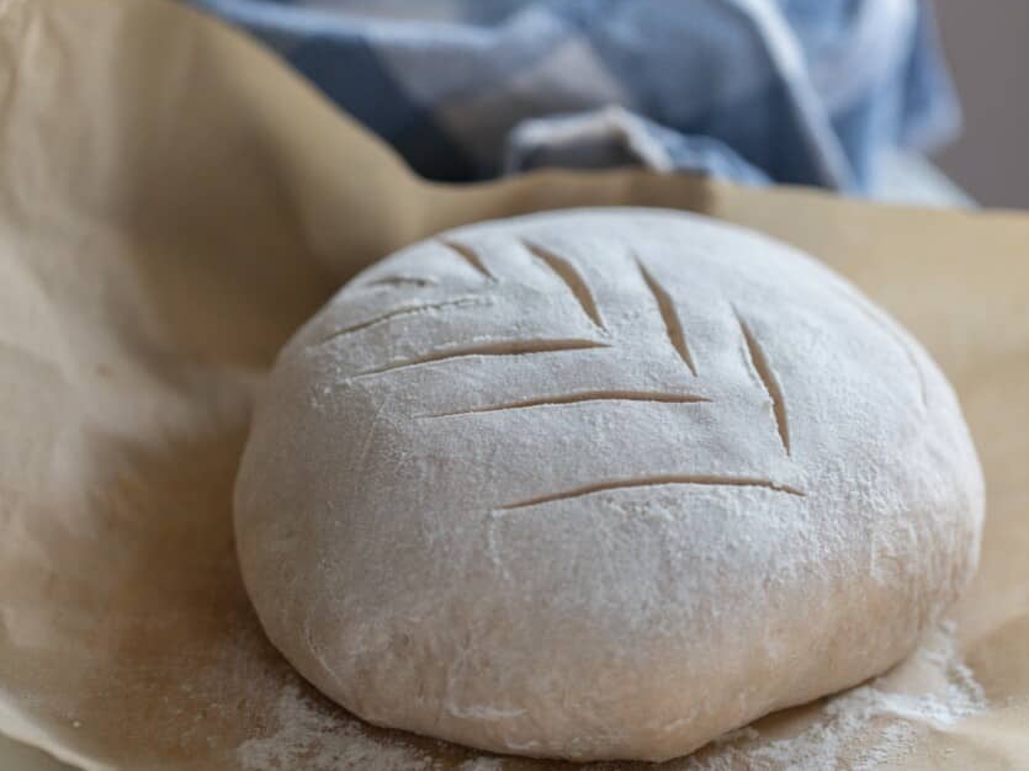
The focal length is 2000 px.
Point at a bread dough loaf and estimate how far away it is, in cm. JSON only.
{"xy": [603, 487], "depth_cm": 55.0}
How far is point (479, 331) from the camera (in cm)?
59.9
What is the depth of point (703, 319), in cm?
60.4
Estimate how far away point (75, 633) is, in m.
0.579
